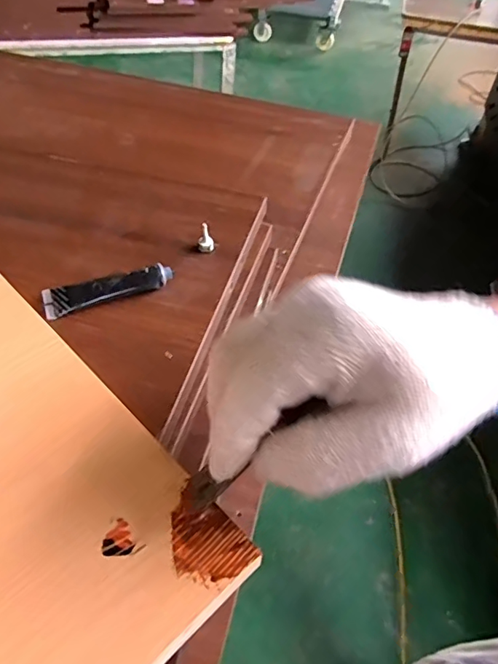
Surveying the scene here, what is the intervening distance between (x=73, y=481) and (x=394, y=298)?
0.189 m

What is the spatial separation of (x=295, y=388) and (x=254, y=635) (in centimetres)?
133.1

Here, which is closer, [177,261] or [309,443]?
[309,443]

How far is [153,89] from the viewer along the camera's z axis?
1.009m

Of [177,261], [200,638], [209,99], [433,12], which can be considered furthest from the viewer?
[433,12]

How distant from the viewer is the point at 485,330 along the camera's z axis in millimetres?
234

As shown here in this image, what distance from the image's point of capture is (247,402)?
209 millimetres

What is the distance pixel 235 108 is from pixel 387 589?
1.329m

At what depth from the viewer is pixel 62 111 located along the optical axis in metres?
0.966

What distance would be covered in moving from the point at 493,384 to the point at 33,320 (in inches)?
10.76

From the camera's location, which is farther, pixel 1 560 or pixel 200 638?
pixel 200 638

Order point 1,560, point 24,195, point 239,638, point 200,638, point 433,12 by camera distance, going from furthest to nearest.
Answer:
point 433,12 > point 239,638 > point 200,638 > point 24,195 > point 1,560

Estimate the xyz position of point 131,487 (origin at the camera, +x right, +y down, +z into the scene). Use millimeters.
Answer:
(-60, 79, 257)

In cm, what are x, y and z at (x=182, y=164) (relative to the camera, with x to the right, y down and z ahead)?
(-11.0, -27.6, 82.8)

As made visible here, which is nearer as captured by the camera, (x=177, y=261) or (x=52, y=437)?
(x=52, y=437)

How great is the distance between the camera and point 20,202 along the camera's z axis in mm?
447

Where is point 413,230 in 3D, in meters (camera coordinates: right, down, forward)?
(0.712, -0.439, 2.174)

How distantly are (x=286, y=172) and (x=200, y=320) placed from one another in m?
0.538

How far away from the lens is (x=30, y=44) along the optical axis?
6.067 feet

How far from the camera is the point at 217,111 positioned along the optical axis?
0.933 metres

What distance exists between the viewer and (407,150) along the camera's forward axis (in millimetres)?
2652

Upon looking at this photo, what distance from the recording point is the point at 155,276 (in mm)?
370

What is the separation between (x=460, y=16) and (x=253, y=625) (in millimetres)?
2239
